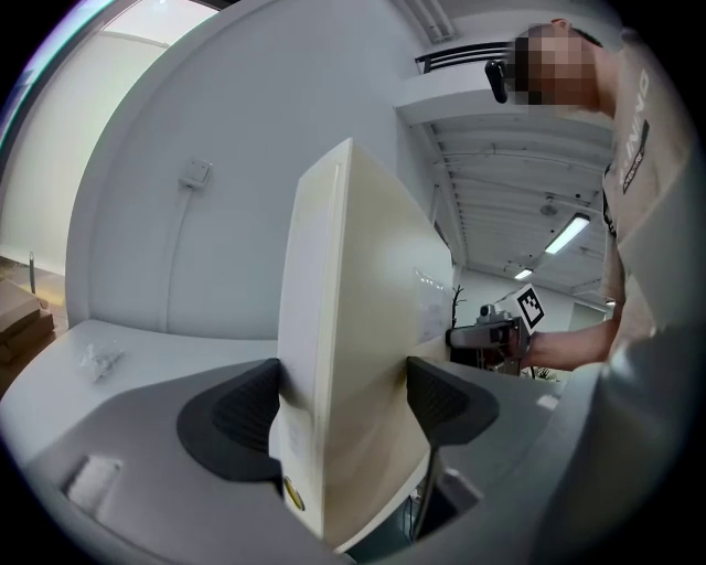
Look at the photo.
### Where in the image can you see any box?
[354, 363]

